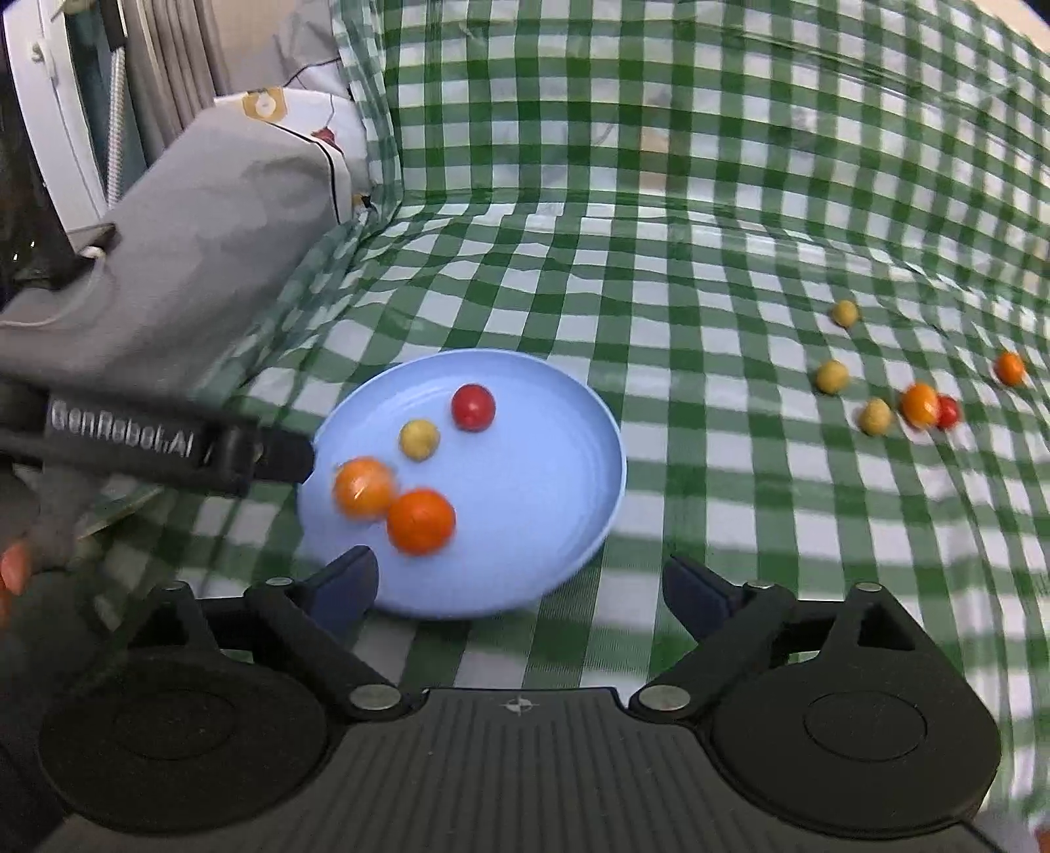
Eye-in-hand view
1. Which side of the small orange fruit seen at (920,407) needs a block so the cherry tomato seen at (472,404) can't slide sideways into it, left or right, from the camera's view?
Left
2. Because of the small orange fruit seen at (920,407), which side of the frame is the risky lane, right or left?
Right
